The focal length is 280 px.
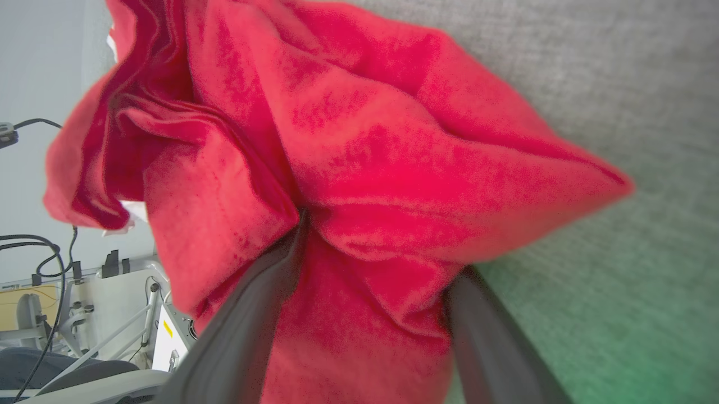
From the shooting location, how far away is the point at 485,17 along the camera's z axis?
0.072 meters

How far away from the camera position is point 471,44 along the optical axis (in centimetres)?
7.5

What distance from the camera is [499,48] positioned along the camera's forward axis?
71mm

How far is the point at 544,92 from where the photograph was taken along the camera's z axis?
0.219ft

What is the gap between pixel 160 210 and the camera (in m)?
0.118
